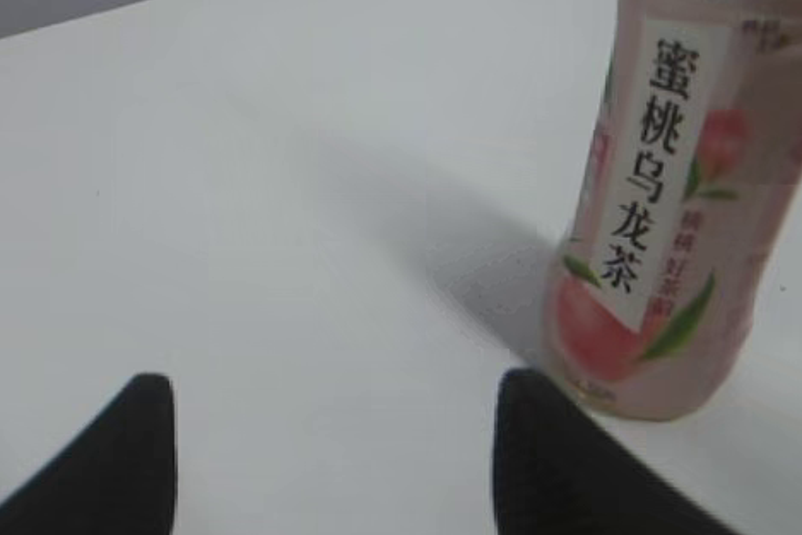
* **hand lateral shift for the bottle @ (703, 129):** right 10 cm
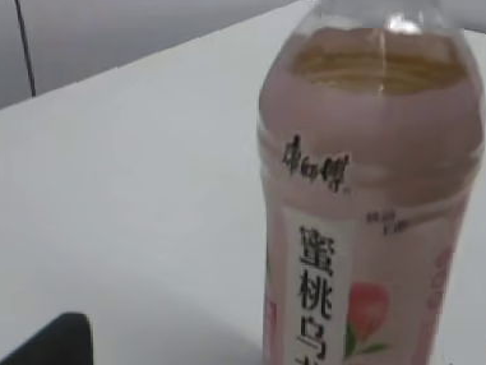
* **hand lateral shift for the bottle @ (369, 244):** right 2 cm
